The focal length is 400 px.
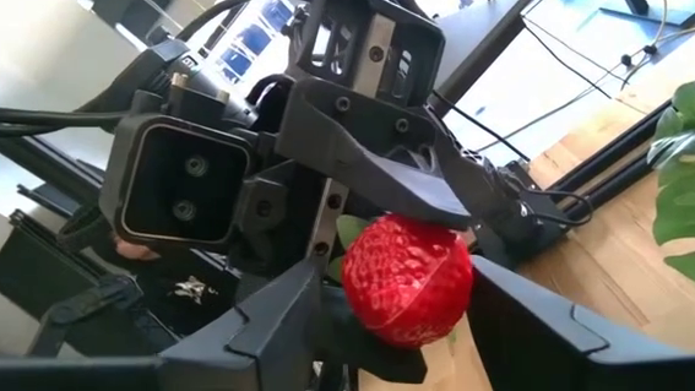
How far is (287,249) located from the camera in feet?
0.527

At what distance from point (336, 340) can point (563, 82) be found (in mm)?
2571

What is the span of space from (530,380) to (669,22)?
8.299 ft

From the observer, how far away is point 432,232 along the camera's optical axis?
92 mm

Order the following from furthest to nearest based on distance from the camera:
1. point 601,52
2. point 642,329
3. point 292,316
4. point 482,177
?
point 601,52 > point 482,177 > point 642,329 > point 292,316

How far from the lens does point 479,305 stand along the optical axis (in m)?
0.091

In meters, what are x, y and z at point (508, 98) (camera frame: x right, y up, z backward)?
(1.075, 0.646, -2.620)

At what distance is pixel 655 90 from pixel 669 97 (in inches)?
1.47

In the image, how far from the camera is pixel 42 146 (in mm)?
491

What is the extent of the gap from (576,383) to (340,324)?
6.6 centimetres

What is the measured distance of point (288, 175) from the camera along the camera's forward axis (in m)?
0.159

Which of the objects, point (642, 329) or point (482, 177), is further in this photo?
point (482, 177)

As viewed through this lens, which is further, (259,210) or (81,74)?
(81,74)

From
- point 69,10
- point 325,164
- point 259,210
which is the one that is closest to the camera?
point 325,164

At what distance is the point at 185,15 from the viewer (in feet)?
10.003

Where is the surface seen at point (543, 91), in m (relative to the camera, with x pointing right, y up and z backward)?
(1.179, 0.625, -2.342)

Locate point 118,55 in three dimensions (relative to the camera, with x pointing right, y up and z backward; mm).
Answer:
(-1761, 1074, -3096)

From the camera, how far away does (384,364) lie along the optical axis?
0.351 feet

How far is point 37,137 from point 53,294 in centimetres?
208.8

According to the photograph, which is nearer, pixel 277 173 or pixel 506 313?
pixel 506 313

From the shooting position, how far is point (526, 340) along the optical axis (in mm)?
72

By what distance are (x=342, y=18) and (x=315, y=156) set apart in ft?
0.212

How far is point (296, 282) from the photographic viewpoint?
0.085 m
